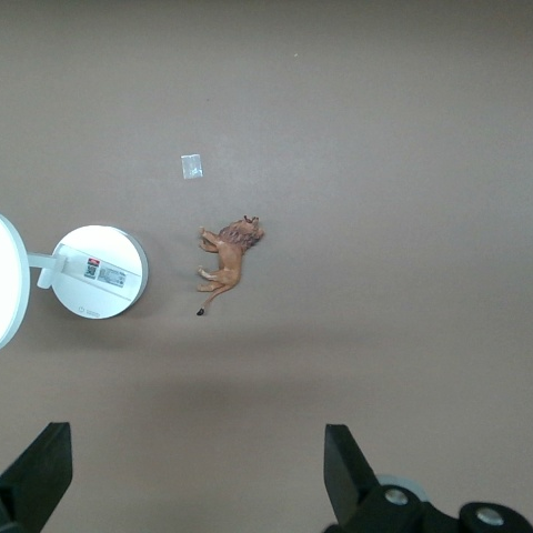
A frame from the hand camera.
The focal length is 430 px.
Input: Across and up/down, how far is the lion at pixel (239, 235) from where the TCP is pointing?
1) 2.5 centimetres to the right, then 7.3 centimetres up
2) 2.5 centimetres to the left, then 7.3 centimetres up
3) 2.5 centimetres to the right, then 7.3 centimetres down
4) 2.5 centimetres to the left, then 7.3 centimetres down
Output: 1
Input: how far do the fingers have to go forward to get to the lion at pixel (239, 235)
1) 206.8 centimetres
2) 67.6 centimetres
3) 118.2 centimetres
4) 38.6 centimetres
Output: 4
